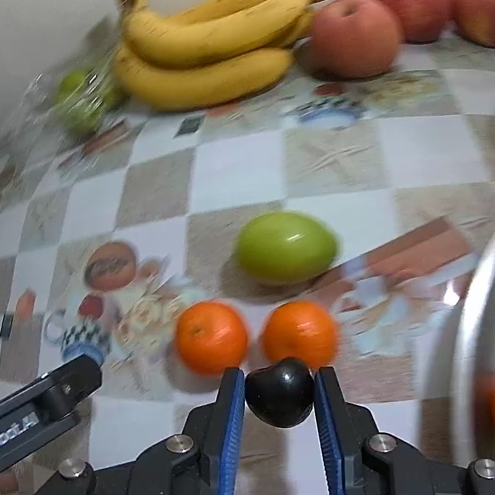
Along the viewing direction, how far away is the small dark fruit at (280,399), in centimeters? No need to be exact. 12 centimeters
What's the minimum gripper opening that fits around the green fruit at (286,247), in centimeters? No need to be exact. 4 centimeters
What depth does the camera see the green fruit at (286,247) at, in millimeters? 170 millimeters
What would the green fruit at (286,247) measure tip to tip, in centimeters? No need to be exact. 6 centimeters
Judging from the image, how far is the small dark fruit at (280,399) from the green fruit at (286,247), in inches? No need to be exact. 3 inches
